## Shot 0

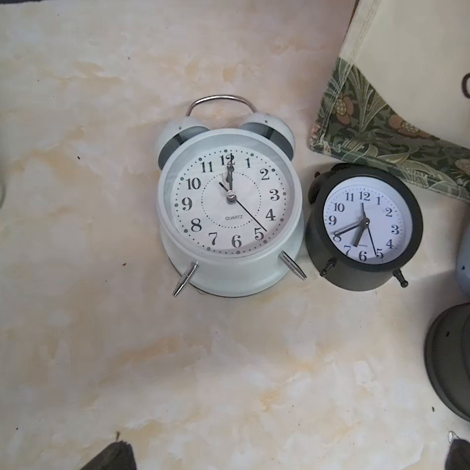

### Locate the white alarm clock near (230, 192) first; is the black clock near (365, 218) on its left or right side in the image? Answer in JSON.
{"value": "right"}

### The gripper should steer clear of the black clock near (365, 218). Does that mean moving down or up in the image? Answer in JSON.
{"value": "down"}

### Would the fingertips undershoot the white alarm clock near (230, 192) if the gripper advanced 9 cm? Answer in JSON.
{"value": true}

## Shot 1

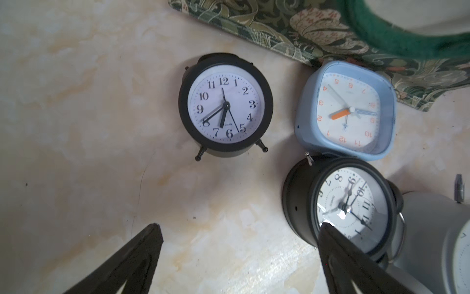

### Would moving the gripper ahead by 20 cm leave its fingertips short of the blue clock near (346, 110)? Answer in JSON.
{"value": false}

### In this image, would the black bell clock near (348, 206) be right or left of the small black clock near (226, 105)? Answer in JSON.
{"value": "right"}

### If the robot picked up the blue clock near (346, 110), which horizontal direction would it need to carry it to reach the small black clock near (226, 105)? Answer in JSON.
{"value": "left"}

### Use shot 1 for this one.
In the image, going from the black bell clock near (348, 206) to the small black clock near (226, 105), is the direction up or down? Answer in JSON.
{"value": "up"}

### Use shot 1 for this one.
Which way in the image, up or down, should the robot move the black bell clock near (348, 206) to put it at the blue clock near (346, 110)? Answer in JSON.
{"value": "up"}

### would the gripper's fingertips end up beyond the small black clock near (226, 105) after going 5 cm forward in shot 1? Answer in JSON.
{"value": false}

